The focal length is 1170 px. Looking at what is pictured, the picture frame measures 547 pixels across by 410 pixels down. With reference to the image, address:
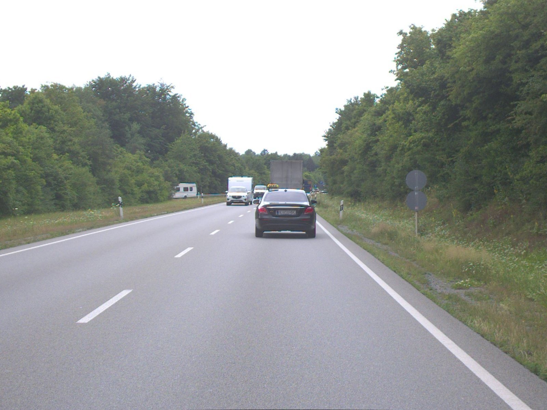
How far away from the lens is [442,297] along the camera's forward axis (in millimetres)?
16151

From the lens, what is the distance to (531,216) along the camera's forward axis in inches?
1354

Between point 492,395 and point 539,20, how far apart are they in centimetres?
2001

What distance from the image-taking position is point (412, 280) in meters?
19.1

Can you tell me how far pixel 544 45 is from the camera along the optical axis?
30638 millimetres

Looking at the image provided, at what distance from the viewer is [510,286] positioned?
1820 centimetres

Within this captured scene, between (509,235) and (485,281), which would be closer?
(485,281)

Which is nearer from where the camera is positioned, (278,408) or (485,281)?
(278,408)

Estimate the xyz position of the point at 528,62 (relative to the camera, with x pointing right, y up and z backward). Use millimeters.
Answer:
(6844, 3801, -31441)

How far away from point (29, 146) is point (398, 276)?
61.8 metres

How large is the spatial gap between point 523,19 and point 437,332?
21645 millimetres

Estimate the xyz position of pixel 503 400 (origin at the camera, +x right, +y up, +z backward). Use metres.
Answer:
(1.64, -1.38, -8.33)

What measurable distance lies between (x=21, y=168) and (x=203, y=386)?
64.6m

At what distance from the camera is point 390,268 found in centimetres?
2190

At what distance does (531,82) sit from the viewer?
3160 centimetres

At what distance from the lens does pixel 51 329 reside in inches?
488

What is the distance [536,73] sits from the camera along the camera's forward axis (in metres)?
30.8

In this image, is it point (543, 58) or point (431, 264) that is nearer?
point (431, 264)

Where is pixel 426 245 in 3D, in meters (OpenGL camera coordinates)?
(3.69, -0.98, -28.21)

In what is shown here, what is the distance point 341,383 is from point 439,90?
122ft

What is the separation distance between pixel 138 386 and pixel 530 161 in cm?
2717

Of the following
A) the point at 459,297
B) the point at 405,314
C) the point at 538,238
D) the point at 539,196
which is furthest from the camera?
the point at 539,196

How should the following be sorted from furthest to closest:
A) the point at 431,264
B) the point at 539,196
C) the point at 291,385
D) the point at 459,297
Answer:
the point at 539,196 → the point at 431,264 → the point at 459,297 → the point at 291,385
